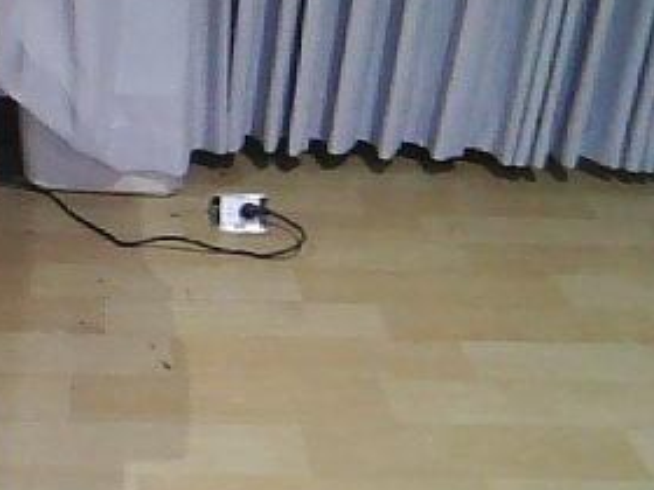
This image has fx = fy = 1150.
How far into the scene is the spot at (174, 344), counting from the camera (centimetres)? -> 182.9
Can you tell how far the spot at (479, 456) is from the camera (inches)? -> 65.4
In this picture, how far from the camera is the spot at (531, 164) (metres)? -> 2.559
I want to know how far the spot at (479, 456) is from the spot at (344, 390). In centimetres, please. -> 22.7
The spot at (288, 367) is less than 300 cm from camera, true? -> Yes
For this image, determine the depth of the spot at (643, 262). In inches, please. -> 95.0
